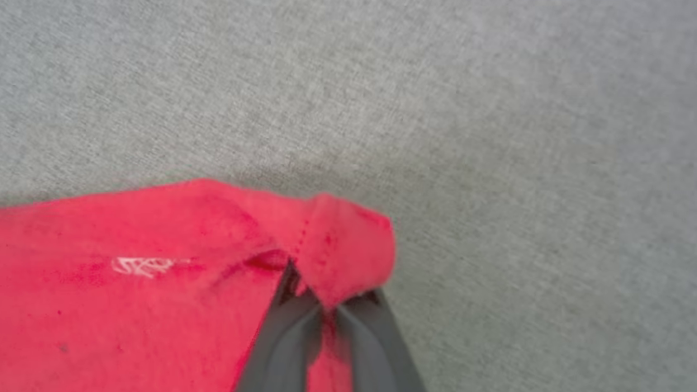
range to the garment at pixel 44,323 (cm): 14.4
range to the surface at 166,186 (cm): 15.2
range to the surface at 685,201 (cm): 15.5
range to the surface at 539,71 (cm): 16.2
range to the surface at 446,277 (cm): 15.0
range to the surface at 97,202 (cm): 15.1
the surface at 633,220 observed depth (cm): 15.4
